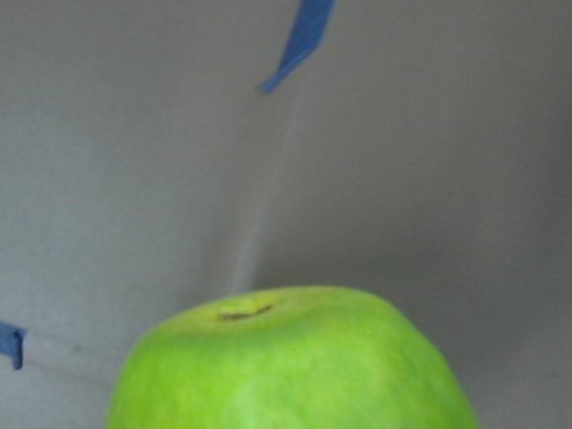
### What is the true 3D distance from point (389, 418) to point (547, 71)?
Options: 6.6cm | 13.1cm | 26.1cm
13.1cm

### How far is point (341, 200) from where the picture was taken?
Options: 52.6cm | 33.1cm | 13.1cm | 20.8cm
20.8cm

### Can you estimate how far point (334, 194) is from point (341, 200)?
0.3cm.

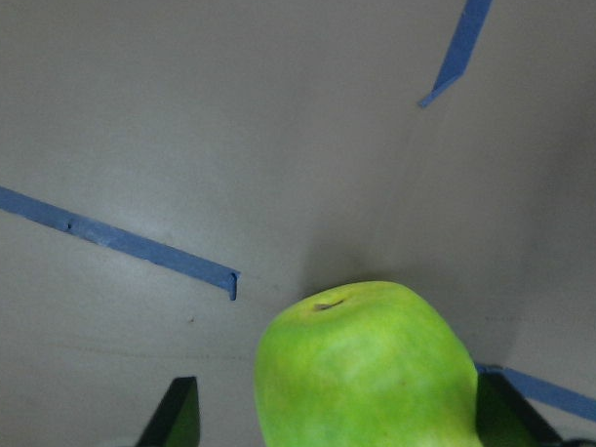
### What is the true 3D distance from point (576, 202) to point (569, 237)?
1.5cm.

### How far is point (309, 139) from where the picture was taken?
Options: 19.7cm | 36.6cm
19.7cm

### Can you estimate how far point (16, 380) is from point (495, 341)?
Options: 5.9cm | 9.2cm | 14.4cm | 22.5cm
22.5cm

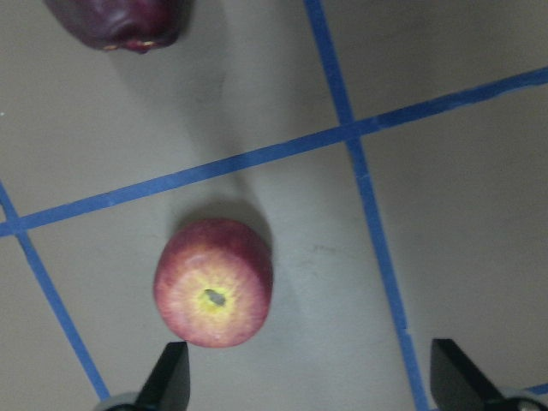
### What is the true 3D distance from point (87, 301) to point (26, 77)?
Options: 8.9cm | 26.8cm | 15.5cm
15.5cm

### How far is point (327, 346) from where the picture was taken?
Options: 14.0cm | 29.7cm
29.7cm

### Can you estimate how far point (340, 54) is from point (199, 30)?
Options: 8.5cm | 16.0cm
8.5cm

